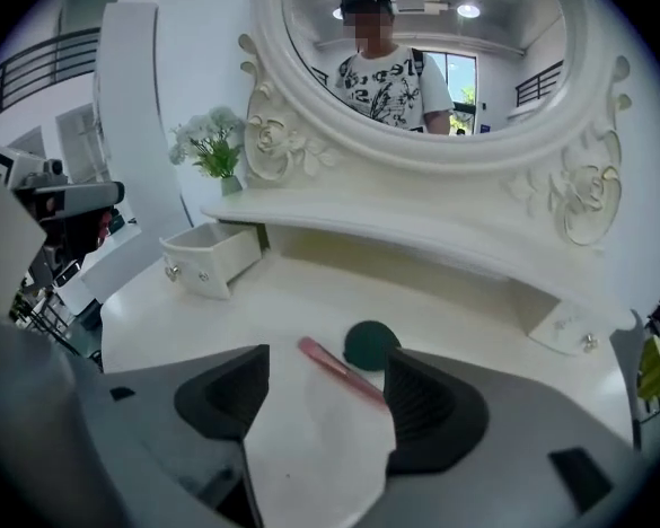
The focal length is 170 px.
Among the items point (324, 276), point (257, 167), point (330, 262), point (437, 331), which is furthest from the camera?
point (257, 167)

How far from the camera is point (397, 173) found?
217 mm

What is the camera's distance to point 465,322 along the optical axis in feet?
0.56

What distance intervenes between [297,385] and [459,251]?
19.0 centimetres

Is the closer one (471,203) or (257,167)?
(471,203)

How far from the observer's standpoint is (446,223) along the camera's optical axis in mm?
175

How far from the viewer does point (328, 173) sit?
263 millimetres

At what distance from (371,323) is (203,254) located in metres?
0.21

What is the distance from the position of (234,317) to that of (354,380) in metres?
0.16

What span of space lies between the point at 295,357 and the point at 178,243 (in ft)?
0.95

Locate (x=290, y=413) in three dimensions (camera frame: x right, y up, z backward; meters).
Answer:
(-0.031, -0.124, -0.112)

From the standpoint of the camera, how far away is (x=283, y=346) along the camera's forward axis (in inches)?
6.36

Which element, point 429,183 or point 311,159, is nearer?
point 429,183

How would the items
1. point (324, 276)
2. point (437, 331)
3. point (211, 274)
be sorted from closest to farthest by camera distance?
point (437, 331)
point (211, 274)
point (324, 276)

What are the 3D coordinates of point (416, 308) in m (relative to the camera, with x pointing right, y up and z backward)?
(0.107, -0.055, -0.194)

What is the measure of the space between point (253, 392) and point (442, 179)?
287mm

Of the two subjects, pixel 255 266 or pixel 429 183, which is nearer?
pixel 429 183

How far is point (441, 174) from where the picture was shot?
0.19m

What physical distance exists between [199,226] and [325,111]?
0.30 metres

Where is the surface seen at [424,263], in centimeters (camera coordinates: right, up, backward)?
(15.4, 0.1, -25.9)

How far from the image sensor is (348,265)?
0.864 ft

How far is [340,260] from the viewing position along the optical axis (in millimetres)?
276

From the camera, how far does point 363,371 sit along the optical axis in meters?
0.14
